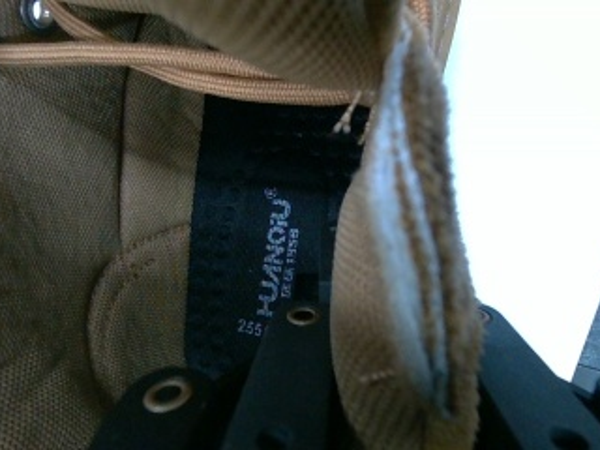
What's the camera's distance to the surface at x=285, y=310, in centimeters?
About 8.4 centimeters from the camera.

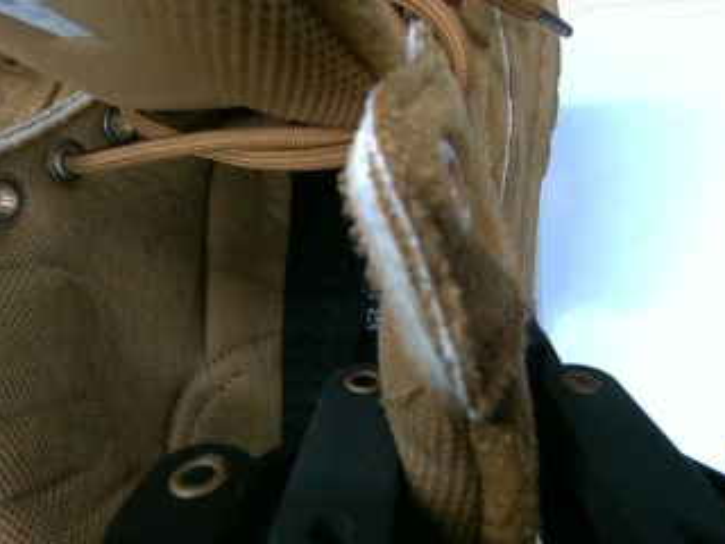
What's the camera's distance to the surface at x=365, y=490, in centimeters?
About 5.8 centimeters from the camera.

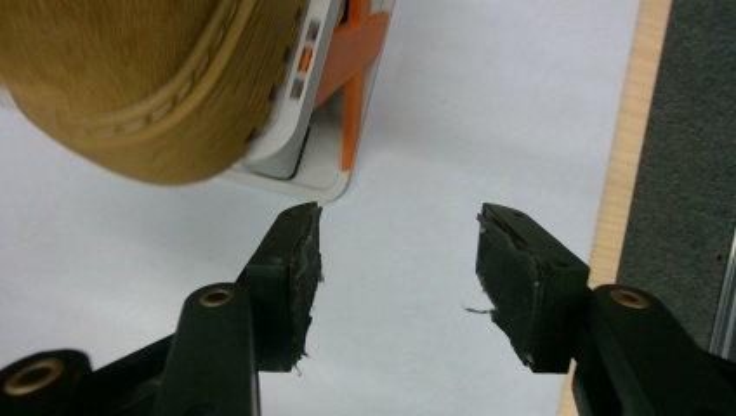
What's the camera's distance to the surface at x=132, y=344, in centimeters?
About 33.2 centimeters from the camera.

